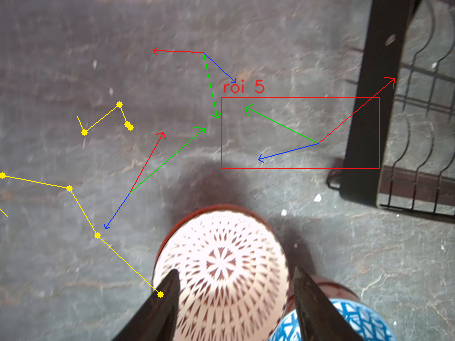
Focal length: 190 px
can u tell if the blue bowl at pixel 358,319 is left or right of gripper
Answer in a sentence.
The blue bowl at pixel 358,319 is positioned to the gripper's right.
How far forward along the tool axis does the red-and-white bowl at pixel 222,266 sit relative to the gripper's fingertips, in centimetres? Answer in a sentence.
The axial distance from the jaws to the red-and-white bowl at pixel 222,266 is 8.1 centimeters.
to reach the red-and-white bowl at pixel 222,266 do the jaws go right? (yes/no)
no
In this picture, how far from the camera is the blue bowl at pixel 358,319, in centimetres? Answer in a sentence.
From the lens, the blue bowl at pixel 358,319 is about 17.0 centimeters away.
